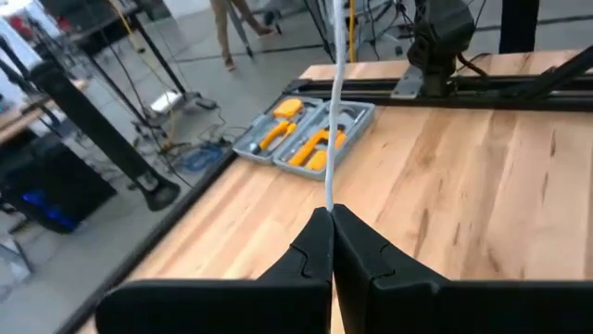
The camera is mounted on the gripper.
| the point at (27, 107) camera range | 6.5 feet. |
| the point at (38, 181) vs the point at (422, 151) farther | The point at (38, 181). |
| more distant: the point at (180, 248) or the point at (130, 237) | The point at (130, 237). |
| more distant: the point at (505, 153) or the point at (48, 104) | The point at (48, 104). |
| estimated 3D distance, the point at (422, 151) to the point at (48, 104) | 7.9 feet. |
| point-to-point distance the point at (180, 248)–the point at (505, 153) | 1.8 feet. |
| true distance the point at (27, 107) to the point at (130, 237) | 3.7 feet. |
